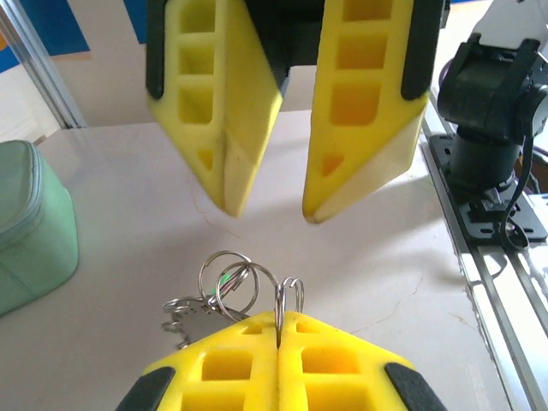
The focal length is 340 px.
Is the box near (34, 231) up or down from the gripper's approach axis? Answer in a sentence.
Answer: It's down.
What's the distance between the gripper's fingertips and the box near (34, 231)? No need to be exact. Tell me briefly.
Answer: approx 33cm
